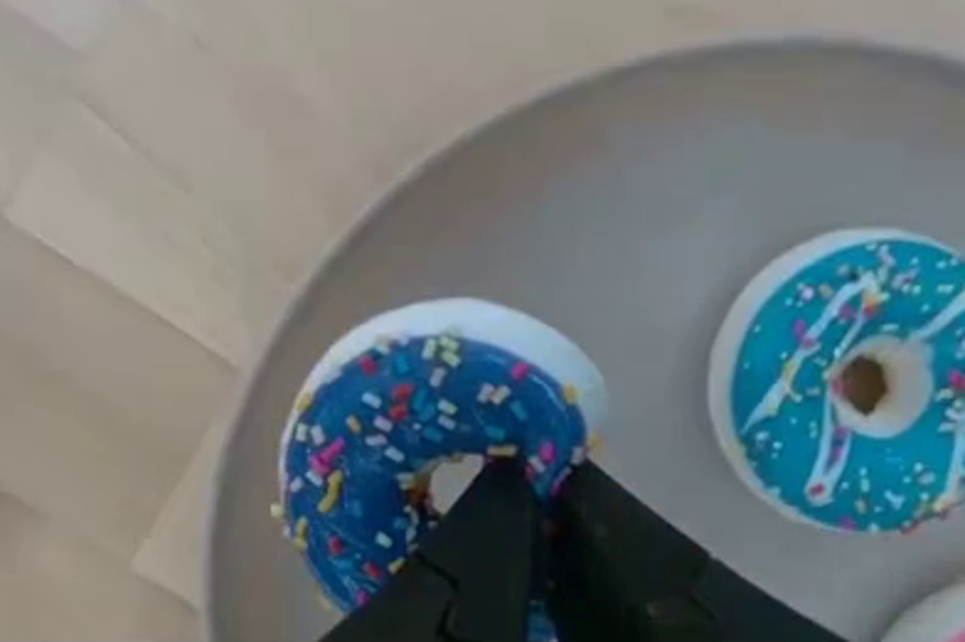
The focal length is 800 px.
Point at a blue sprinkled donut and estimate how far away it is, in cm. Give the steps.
Location: (875, 375)
Endpoints: (783, 255), (953, 505)
Apparent size = √((953 − 783)² + (505 − 255)²) = 302 px
Actual size ≈ 4.8 cm
Distance = focal length × actual size ÷ apparent size = 800 × 4.8 ÷ 302 = 12.7 cm
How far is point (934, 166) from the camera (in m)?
0.132
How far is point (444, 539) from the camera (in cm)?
7.7
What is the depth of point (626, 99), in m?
0.129
